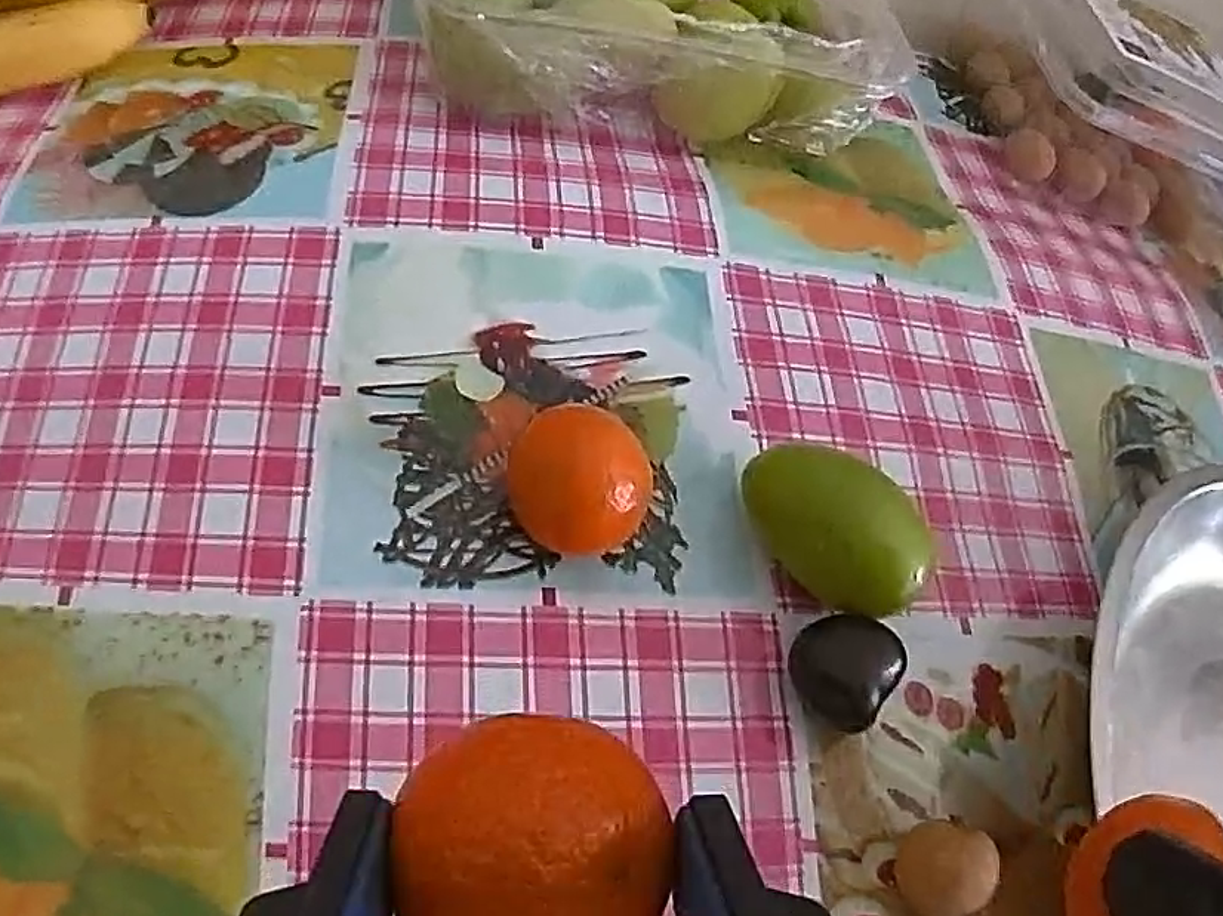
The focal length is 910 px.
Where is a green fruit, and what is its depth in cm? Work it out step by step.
Location: (832, 518)
Edges: (765, 450), (914, 599)
Size in pixels = √((914 - 765)² + (599 - 450)²) = 211 px
True size ≈ 5.5 cm
Distance from the camera = focal length · true size / size in pixels = 910 · 5.5 / 211 = 23.7 cm
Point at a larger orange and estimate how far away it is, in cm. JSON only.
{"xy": [527, 826], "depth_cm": 10.8}
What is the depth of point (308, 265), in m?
0.27
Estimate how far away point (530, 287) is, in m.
0.27
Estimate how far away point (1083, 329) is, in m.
0.31
